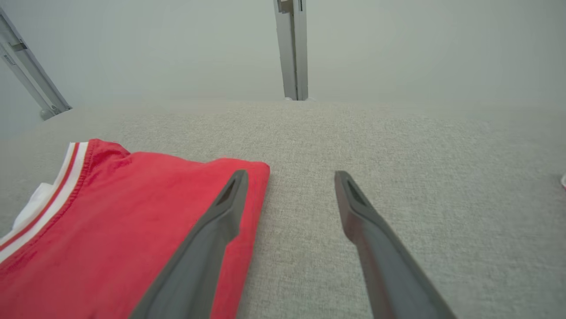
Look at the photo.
### Which is further off, the spot at pixel column 451, row 150 or the spot at pixel column 237, row 205?
The spot at pixel column 451, row 150

### The spot at pixel column 393, row 62 is how far from the camera in centimetres?
55.2 cm

### What's the depth to the spot at pixel column 326, row 124 in centimetres?
30.3 cm

